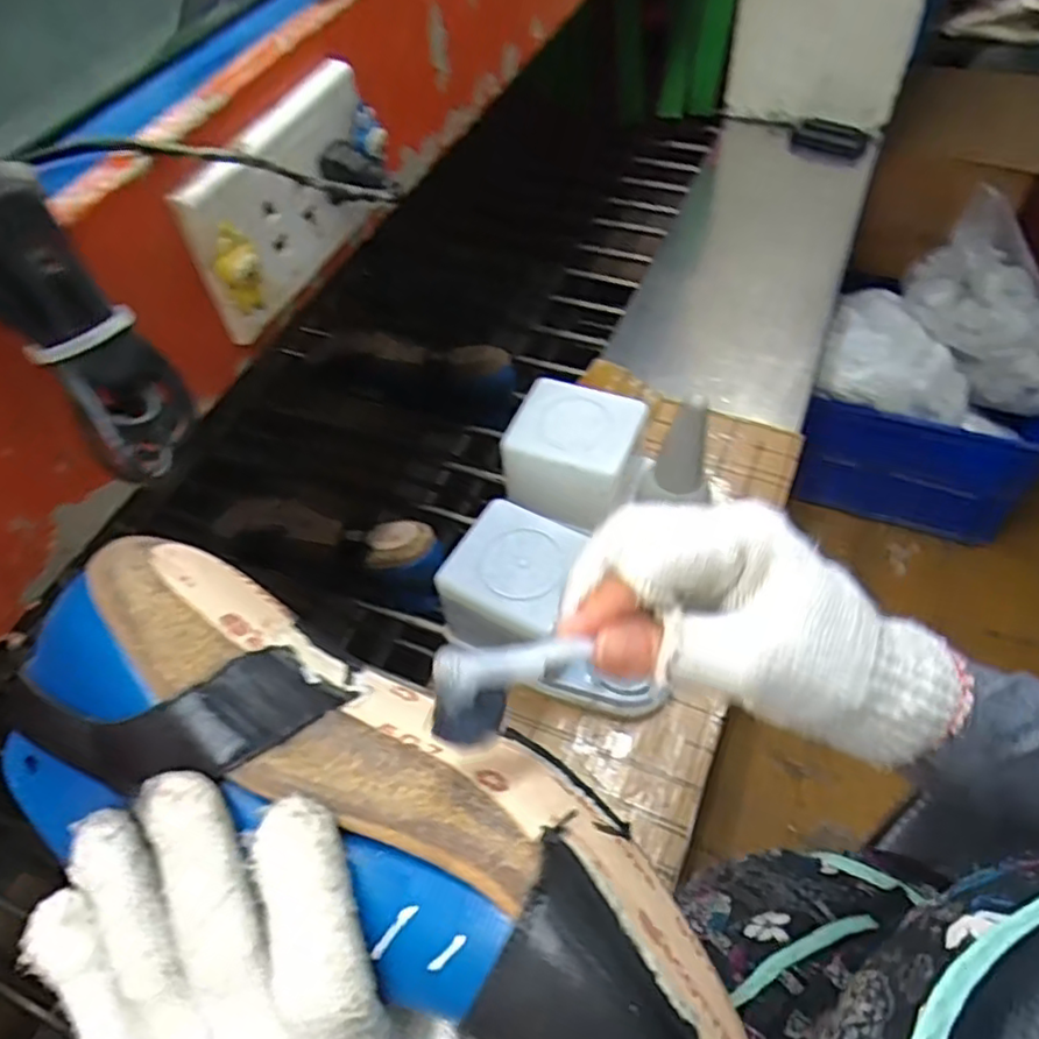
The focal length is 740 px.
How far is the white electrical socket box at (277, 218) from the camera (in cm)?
33.2
